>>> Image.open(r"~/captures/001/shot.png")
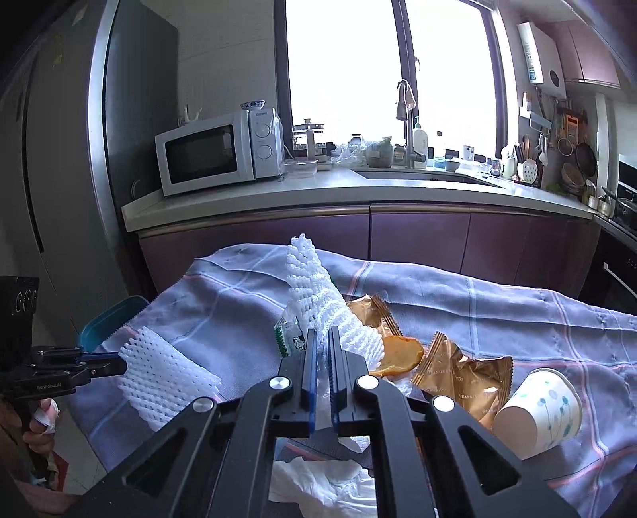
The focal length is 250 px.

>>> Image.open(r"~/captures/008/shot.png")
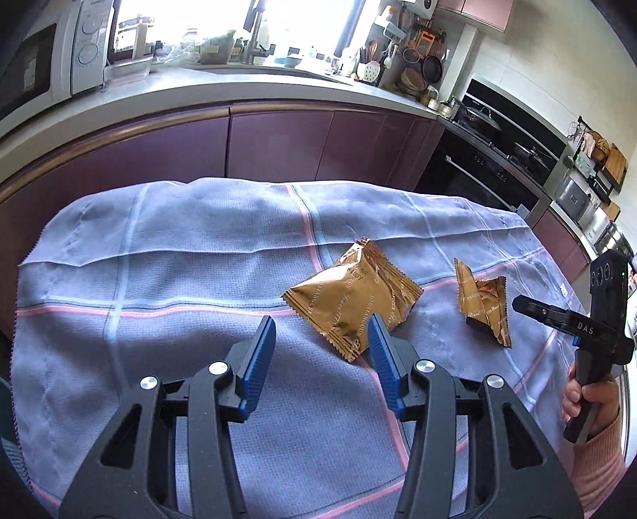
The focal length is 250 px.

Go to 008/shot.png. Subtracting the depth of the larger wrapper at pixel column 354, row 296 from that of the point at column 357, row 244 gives 1.3 inches.
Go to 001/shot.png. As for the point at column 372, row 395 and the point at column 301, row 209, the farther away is the point at column 301, row 209.
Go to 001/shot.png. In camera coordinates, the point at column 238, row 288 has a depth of 13.5 inches.
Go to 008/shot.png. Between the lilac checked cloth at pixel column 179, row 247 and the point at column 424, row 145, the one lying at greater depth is the point at column 424, row 145.
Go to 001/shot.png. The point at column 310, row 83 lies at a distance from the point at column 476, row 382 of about 53.7 inches.
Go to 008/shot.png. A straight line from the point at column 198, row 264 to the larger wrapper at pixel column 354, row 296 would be 4.7 inches long.
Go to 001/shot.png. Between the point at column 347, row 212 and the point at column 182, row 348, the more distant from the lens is the point at column 347, row 212.
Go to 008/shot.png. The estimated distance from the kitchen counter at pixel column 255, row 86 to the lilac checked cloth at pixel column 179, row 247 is 16.1 inches.
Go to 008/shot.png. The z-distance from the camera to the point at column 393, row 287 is 7.9 inches.
